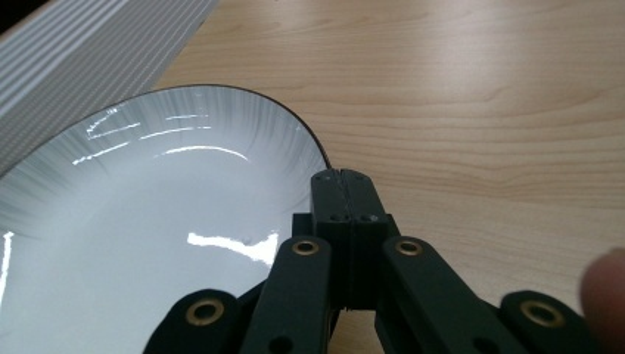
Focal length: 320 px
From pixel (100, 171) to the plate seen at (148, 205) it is 3.8 cm.
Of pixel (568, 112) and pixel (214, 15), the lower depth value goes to pixel (568, 112).
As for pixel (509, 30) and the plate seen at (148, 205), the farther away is pixel (509, 30).
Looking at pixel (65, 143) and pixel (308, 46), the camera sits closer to pixel (65, 143).
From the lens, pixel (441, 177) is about 17.2 cm away.
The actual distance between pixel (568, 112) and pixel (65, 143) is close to 28.1 cm.
